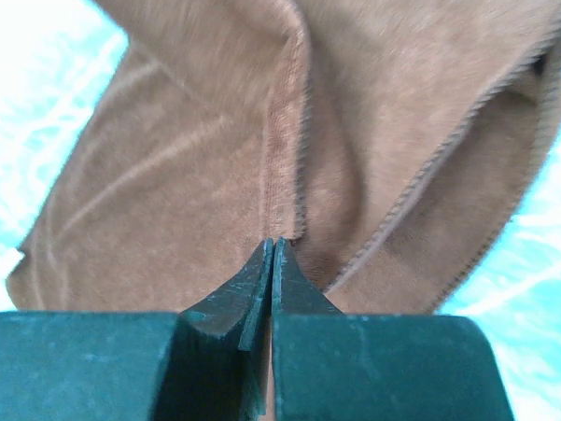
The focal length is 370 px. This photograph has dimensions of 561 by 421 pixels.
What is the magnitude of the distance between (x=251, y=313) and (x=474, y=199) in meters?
0.175

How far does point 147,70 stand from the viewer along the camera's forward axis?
0.273 metres

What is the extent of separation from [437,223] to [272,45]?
0.140m

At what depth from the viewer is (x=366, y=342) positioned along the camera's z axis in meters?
0.032

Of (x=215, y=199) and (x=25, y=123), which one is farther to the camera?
(x=25, y=123)

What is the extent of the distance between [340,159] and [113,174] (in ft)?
0.627

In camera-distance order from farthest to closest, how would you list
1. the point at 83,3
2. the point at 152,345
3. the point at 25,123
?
the point at 25,123 → the point at 83,3 → the point at 152,345

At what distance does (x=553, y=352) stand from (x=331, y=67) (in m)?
0.201

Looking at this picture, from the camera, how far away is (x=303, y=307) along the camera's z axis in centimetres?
8.2

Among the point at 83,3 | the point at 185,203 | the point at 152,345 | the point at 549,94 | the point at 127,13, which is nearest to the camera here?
the point at 152,345

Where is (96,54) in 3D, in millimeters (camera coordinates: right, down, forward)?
(-149, -127, 296)

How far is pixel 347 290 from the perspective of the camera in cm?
22.8

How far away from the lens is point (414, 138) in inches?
7.34

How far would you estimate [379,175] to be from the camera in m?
0.196

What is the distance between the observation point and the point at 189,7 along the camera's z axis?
21.6cm

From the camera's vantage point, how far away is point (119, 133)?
28.8 centimetres

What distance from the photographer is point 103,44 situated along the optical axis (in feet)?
0.961

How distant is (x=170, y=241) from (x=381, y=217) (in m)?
0.161

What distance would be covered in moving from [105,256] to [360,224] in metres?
0.215

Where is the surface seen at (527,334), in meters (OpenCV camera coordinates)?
(0.138, 0.069, 0.200)

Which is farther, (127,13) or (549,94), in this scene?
(127,13)

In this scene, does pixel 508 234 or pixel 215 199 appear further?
pixel 215 199

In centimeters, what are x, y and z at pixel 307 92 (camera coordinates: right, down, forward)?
(1.4, -6.2, 19.1)
